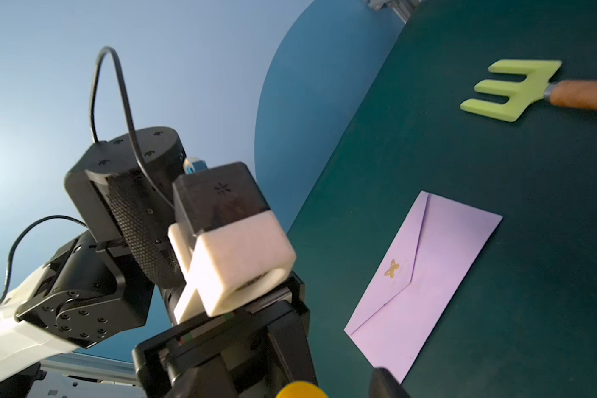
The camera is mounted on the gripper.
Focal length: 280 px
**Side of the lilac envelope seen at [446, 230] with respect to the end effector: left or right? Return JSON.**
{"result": "right"}

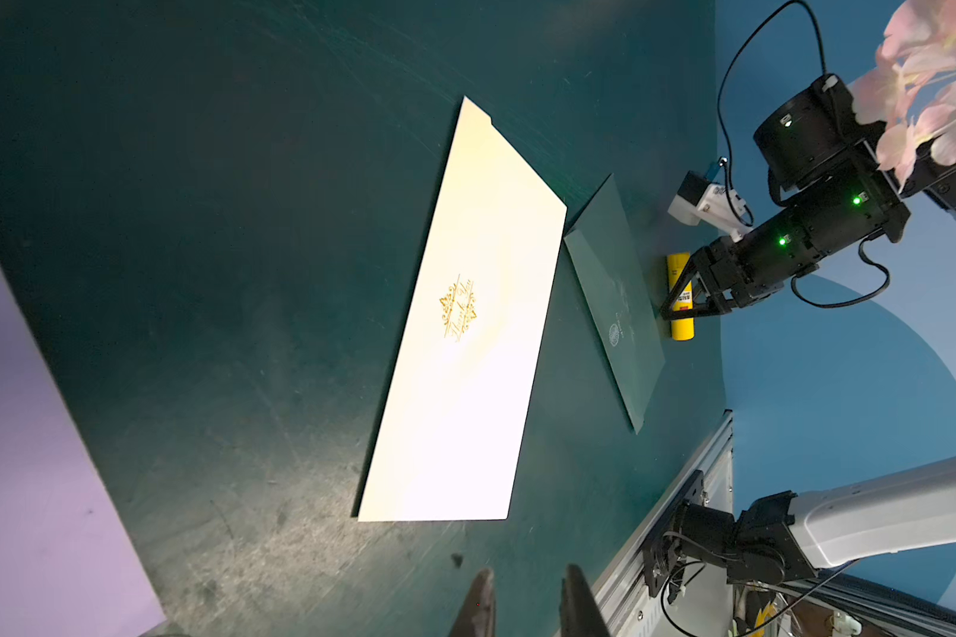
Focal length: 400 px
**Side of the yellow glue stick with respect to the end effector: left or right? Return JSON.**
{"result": "right"}

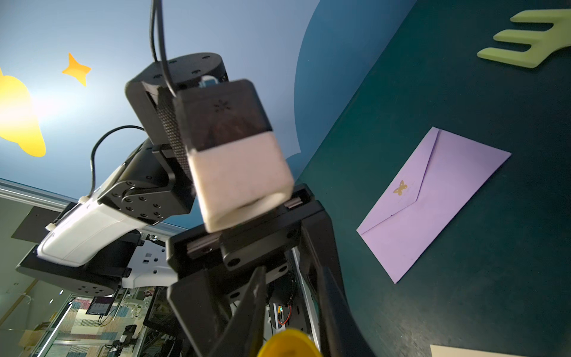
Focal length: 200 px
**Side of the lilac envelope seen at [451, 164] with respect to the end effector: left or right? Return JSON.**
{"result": "right"}

